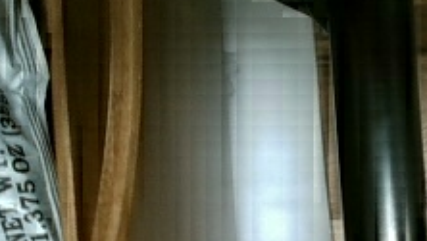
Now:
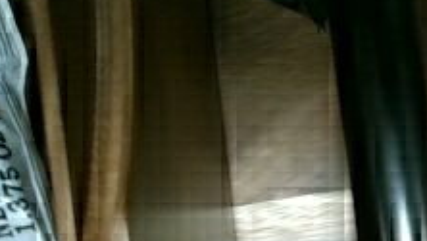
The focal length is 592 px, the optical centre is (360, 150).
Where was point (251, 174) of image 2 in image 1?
out of view
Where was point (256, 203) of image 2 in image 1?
out of view
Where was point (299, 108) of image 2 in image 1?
out of view
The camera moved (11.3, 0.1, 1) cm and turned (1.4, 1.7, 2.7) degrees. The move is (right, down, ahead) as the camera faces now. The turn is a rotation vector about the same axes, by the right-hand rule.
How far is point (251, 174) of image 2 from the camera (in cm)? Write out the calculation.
In image 1: out of view, so can't triangulate
Depth by eye ≈ 20.1 cm
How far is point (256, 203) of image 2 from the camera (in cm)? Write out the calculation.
In image 1: out of view, so can't triangulate
Depth by eye ≈ 20.0 cm
